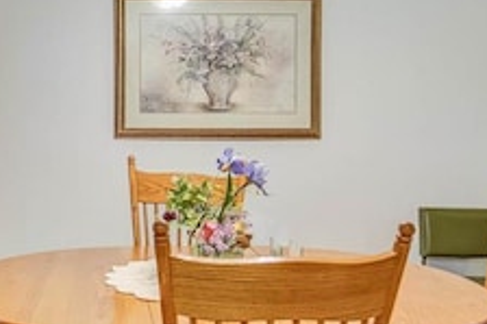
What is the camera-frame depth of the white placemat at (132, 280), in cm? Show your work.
Edges: (105, 280), (158, 280)
Physical size across the line of sight: about 16.0 cm
Apparent size = 158 - 105 = 53 px
Focal length: about 780 px
Distance from the camera = focal length * physical size / apparent size = 780 * 16.0 / 53 = 235.5 cm
